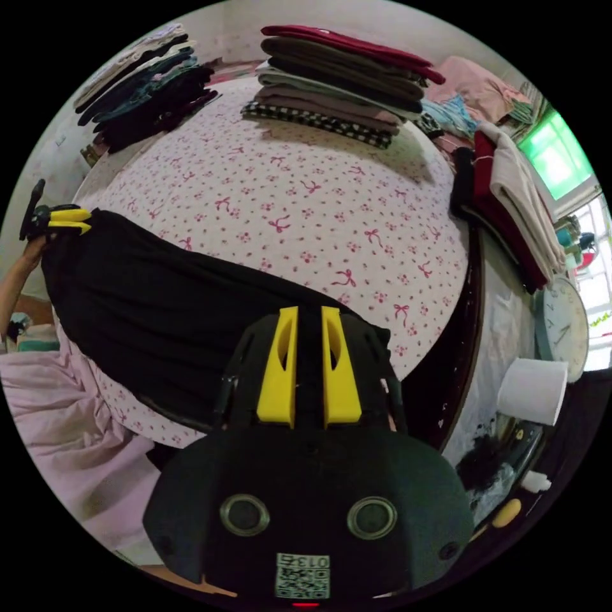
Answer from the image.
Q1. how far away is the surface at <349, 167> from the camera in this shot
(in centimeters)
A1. Around 33.0 cm.

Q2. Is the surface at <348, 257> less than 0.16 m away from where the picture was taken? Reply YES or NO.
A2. NO.

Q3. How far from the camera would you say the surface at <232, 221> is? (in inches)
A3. Around 11.2 in.

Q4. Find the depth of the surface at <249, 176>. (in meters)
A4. Around 0.302 m.

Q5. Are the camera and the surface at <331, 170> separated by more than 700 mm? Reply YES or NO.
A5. NO.

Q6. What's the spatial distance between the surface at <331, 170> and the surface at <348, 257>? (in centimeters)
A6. Around 22.2 cm.

